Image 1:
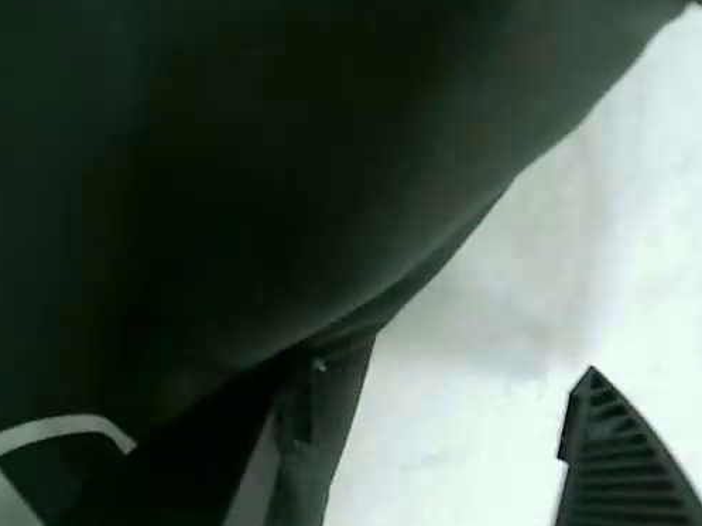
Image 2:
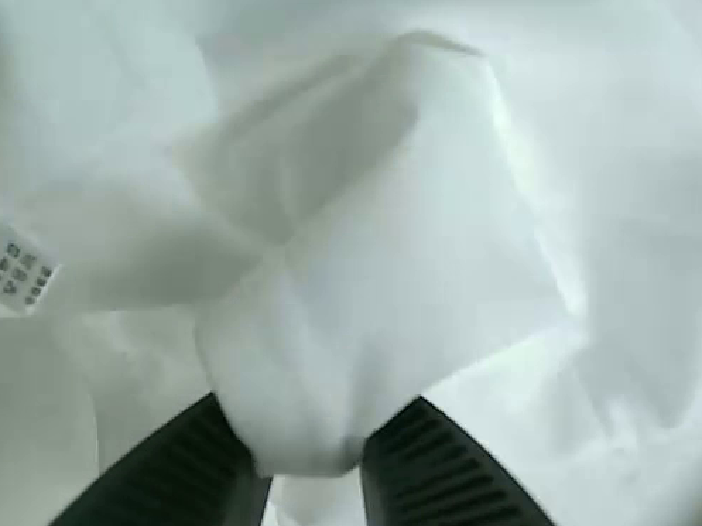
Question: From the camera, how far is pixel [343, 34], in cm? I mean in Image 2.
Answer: 14.9

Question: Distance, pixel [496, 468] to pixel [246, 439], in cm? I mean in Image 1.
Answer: 6.4

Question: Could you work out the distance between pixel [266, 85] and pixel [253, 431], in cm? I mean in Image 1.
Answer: 5.7

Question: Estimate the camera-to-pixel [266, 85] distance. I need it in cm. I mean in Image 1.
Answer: 10.5

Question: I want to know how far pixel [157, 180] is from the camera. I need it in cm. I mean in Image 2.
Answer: 15.0

